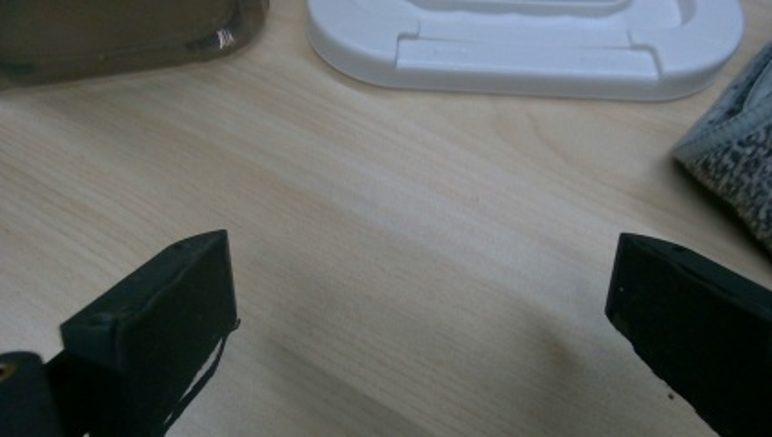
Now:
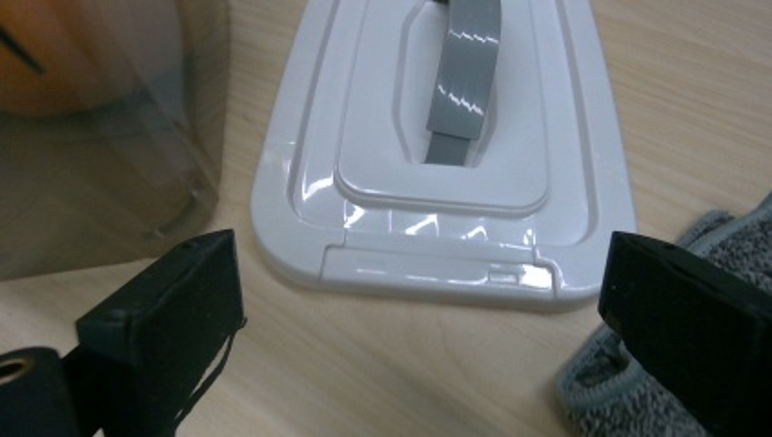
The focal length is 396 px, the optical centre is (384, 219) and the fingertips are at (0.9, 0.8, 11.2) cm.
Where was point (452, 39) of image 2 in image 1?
out of view
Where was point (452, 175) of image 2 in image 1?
out of view
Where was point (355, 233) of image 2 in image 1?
[430, 23]
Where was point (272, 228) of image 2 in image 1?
[334, 19]
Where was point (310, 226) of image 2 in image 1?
[378, 15]
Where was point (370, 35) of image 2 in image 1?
out of view
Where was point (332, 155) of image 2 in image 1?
out of view
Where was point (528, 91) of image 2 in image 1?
out of view
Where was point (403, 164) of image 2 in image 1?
out of view
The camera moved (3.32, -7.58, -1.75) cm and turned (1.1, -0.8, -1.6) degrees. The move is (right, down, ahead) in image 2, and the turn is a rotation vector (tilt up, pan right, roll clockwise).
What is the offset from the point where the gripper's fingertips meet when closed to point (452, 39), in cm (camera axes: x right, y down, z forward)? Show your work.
In image 1: out of view, so can't triangulate
Depth ≈ 17.3 cm
Right of the camera = (x - centre x) · depth / focal length = (452 - 384) · 17.3 / 396 = 3.0 cm
Down from the camera = (y - centre y) · depth / focal length = (39 - 219) · 17.3 / 396 = -7.9 cm
From the fingertips = (right, down, depth) - fingertips = (3.0, -7.9, 17.3) - (0.9, 0.8, 11.2) = (2.1, -8.7, 6.1) cm
Is that point where the fingertips would close? no
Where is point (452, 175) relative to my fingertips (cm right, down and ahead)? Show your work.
In image 1: out of view, so can't triangulate
Depth ≈ 17.9 cm
Right of the camera = (x - centre x) · depth / focal length = (452 - 384) · 17.9 / 396 = 3.1 cm
Down from the camera = (y - centre y) · depth / focal length = (175 - 219) · 17.9 / 396 = -2.0 cm
From the fingertips = (right, down, depth) - fingertips = (3.1, -2.0, 17.9) - (0.9, 0.8, 11.2) = (2.2, -2.8, 6.7) cm
Is that point where the fingertips would close? no
